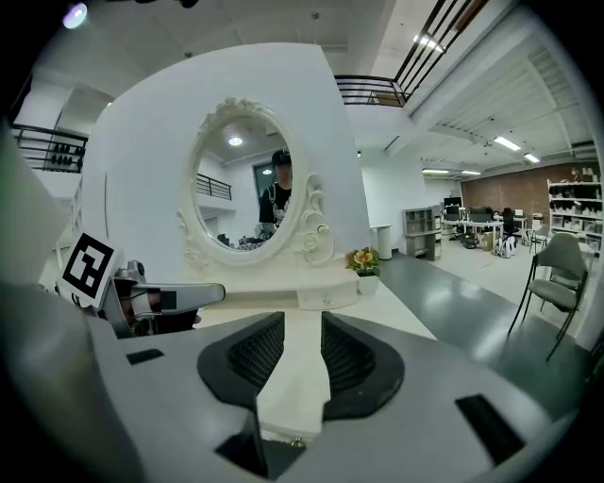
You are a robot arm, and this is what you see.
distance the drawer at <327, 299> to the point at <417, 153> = 449.3 cm
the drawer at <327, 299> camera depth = 37.5 cm
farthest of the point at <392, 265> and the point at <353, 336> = The point at <392, 265>
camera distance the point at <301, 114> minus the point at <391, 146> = -218.0 cm
